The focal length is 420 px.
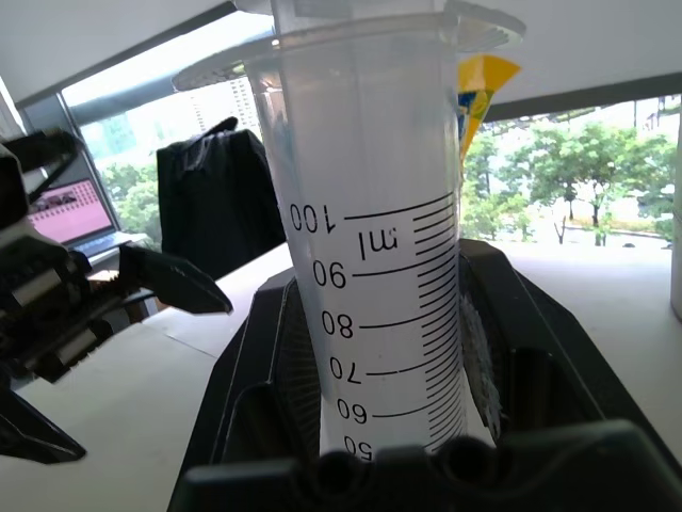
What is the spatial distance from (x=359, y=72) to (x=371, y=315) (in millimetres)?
41

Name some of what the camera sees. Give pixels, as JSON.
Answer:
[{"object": "thick clear graduated barrel", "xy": [373, 267]}]

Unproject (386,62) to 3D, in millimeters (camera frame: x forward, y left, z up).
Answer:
(64, -8, 30)

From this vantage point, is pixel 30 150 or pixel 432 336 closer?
pixel 432 336

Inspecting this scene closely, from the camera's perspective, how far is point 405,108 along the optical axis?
0.218 ft

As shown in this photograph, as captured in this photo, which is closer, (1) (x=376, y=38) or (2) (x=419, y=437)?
(1) (x=376, y=38)

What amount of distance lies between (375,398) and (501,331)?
1.28 inches

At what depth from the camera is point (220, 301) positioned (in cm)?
20.0

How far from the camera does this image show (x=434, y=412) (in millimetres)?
88

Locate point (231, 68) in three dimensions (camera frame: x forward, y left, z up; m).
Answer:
(0.070, 0.017, 0.031)

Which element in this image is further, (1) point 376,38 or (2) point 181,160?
(2) point 181,160

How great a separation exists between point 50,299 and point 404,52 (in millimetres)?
206

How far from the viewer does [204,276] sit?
208 mm

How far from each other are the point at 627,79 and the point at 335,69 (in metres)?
0.718

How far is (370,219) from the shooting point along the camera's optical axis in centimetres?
6.9

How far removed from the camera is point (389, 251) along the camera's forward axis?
0.233 feet

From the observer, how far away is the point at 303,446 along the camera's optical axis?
0.066 m

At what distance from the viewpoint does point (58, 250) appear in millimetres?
200
